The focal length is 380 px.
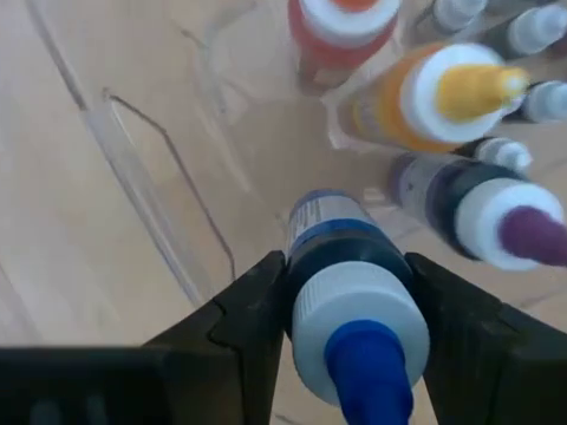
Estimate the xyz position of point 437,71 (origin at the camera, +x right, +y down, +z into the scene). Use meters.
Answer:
(0.042, -0.038, 0.101)

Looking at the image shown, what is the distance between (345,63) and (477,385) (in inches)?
4.05

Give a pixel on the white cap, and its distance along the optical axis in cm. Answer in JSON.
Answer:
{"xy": [343, 300], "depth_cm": 7.8}

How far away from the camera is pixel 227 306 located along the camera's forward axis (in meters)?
0.074

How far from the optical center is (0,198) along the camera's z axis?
21.3 centimetres

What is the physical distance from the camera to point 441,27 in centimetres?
17.6

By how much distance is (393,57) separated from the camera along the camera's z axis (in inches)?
7.42

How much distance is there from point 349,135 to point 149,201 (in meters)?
0.111

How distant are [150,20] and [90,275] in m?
0.137

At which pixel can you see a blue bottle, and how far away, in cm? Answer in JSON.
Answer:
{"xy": [349, 266], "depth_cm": 8.6}

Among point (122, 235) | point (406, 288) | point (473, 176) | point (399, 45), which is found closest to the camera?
point (406, 288)

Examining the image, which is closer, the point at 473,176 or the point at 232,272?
the point at 473,176

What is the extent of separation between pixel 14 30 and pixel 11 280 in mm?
130

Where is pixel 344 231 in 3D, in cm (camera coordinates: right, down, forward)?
(1.6, 0.5, 9.7)

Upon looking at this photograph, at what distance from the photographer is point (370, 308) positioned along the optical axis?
0.078 meters

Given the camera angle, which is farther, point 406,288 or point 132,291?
point 132,291

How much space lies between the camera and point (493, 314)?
6.5 centimetres

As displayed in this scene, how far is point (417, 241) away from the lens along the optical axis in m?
0.207

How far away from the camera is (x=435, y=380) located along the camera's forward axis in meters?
0.087
